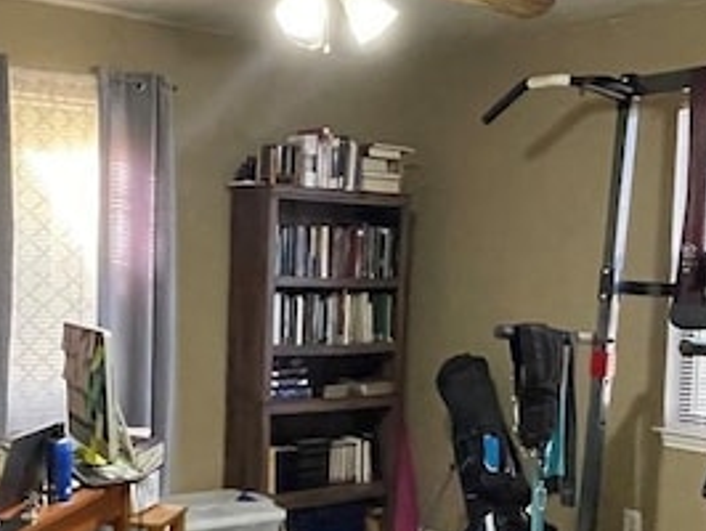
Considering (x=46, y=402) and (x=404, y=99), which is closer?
(x=46, y=402)

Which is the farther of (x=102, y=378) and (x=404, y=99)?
(x=404, y=99)

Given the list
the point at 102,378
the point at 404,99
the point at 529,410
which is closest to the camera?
the point at 102,378

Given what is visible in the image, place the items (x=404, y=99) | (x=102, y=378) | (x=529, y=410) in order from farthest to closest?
(x=404, y=99) → (x=529, y=410) → (x=102, y=378)

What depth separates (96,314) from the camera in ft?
13.5

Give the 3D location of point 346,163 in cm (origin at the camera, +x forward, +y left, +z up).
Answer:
(472, 4, 45)

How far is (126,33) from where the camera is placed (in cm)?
430

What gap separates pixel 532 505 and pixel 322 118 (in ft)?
6.82

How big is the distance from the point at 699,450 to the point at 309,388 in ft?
5.36

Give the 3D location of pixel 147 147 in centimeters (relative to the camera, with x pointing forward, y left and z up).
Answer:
(421, 85, 48)

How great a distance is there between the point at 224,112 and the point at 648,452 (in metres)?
2.30

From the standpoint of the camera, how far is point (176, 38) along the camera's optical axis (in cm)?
449

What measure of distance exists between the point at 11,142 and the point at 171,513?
5.19 feet

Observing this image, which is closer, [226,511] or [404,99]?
[226,511]

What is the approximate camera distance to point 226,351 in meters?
4.66

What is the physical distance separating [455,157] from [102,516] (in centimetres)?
274

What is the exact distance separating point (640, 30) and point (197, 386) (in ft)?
7.73

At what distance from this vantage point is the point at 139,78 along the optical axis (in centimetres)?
420

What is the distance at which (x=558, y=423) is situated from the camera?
395 cm

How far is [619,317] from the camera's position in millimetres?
4440

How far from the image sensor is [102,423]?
9.87 feet

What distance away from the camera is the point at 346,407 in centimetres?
480

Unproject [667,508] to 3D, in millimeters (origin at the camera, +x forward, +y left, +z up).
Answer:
(4217, -1224, -967)
